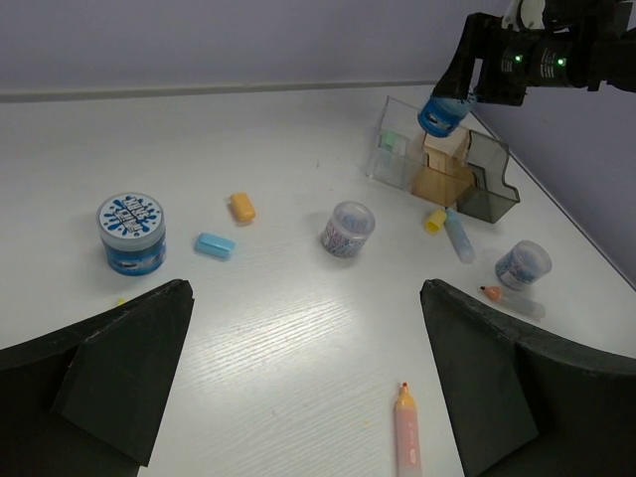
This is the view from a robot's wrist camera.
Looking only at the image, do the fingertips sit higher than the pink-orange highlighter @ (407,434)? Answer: yes
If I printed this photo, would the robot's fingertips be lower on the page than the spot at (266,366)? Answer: no
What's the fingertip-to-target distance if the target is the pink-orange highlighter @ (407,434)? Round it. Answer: 33 centimeters
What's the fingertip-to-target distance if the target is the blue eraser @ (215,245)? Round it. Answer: 33 centimeters
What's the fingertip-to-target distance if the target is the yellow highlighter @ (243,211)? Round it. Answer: 37 centimeters
